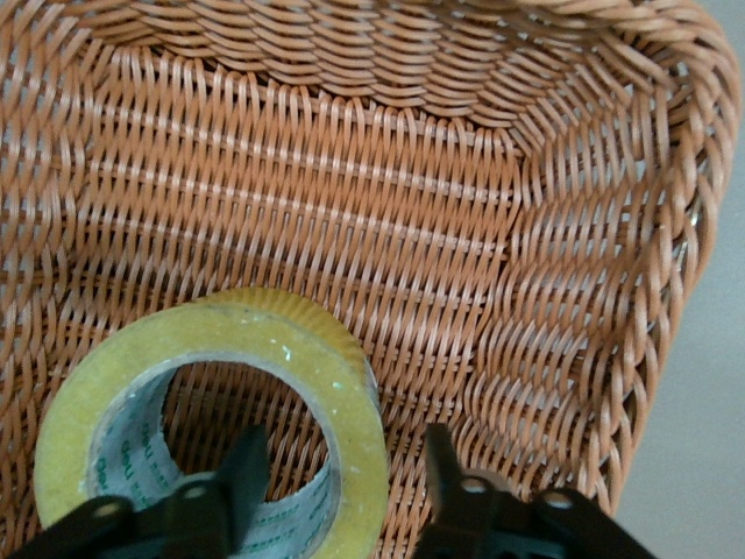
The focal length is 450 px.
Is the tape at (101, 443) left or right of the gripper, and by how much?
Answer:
3.0 in to the left
